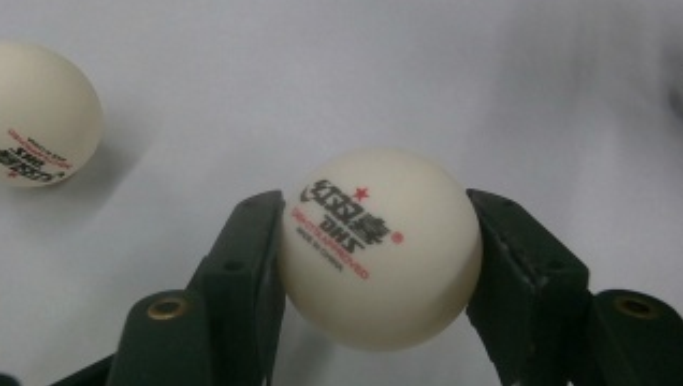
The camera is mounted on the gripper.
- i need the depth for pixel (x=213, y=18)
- 19.4 centimeters.
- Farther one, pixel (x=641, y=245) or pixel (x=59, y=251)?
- Pixel (x=641, y=245).
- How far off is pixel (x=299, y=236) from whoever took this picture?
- 7.5 centimeters.
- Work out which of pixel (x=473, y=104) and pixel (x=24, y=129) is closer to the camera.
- Pixel (x=24, y=129).
